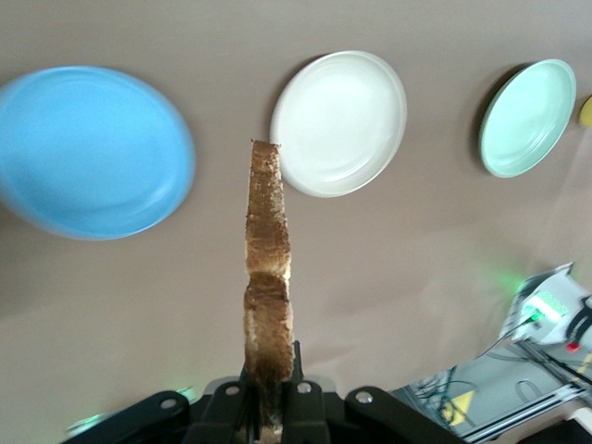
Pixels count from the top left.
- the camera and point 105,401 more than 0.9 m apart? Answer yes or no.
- no
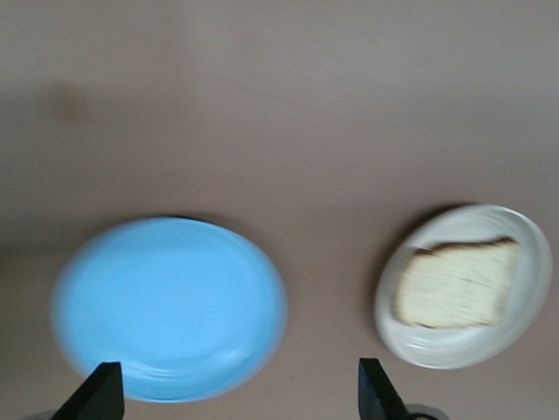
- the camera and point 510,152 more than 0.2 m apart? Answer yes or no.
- yes
